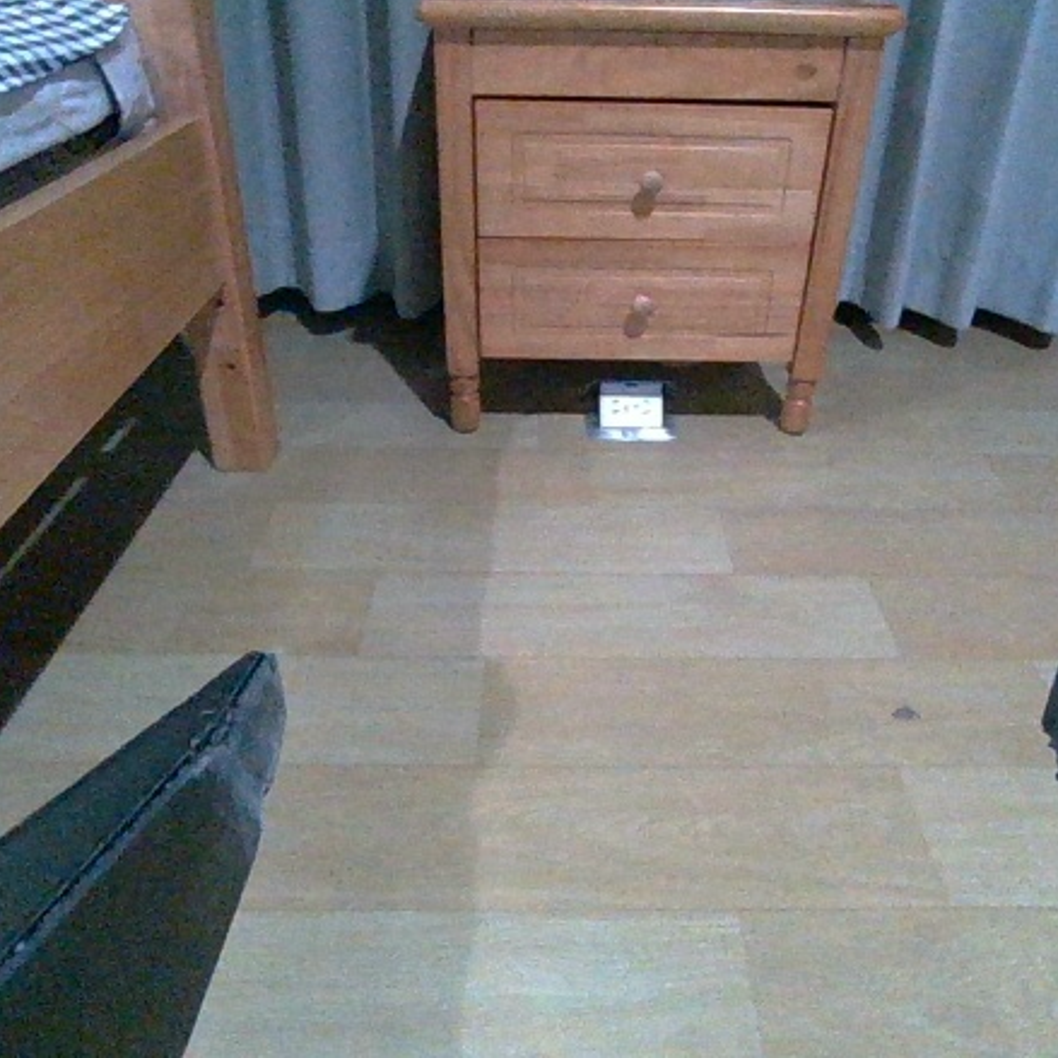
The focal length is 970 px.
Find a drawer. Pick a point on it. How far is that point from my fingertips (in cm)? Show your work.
Where the fingertips would meet: at (659, 696), depth ~ 10.2 cm
Drawer: at (697, 172), depth ~ 104.7 cm
Forward = object depth - fingertip depth = 104.7 - 10.2 = 94.5 cm
Right of the fingertips ~ 12.5 cm
Down from the fingertips ~ -37.1 cm
Straight-line distance = sqrt(forward**2 + right**2 + down**2) = sqrt(94.5**2 + 12.5**2 + (-37.1)**2) = 102.3 cm
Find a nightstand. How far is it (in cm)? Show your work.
Location: (654, 148)
Opposite edges: (443, 200), (855, 203)
Size in the image = sqrt((855 - 443)**2 + (203 - 200)**2) = 412 px
Physical size ~ 45.5 cm
Distance = focal length * physical size / size in the image = 970 * 45.5 / 412 = 107.1 cm
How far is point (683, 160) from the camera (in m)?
1.039
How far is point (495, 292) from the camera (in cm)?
111.4
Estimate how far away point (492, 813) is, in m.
0.712
